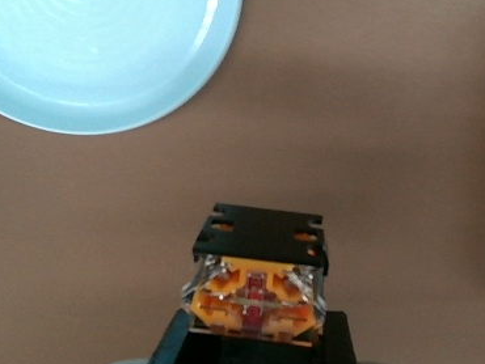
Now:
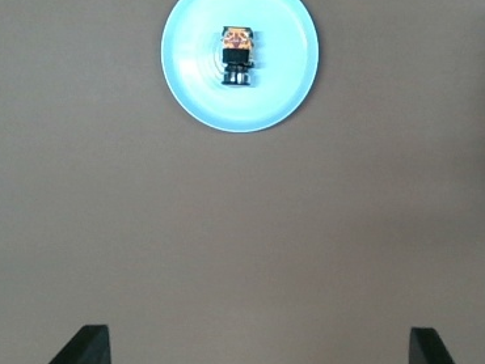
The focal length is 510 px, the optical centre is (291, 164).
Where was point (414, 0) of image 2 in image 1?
out of view
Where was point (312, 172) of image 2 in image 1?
[190, 213]
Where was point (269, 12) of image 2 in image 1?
out of view
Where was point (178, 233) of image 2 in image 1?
out of view
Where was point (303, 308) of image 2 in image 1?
out of view
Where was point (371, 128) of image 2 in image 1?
[301, 153]
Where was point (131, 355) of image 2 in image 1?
out of view
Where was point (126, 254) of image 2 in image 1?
out of view
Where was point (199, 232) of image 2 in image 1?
out of view
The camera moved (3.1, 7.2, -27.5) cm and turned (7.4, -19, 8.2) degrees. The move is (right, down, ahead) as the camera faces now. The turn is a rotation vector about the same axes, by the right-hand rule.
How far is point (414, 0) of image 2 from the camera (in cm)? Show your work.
In image 1: out of view, so can't triangulate
Depth ≈ 60.0 cm
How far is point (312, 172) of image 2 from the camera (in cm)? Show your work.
In image 1: (190, 213)
Lens distortion: small
Without the rotation = (190, 213) rotated by (-7.4, 19, -8.2) degrees = (373, 282)
Shift in y = 282 - 172 = 110 px
Pixels from centre = 282 - 164 = 118 px
Depth = (focal length * move down - pixels from centre * move ahead) / shift = (510 * 7.2 - 118 * (-27.5)) / 110 = (3672 - (-3245)) / 110 = 6917 / 110 = 62.9 cm
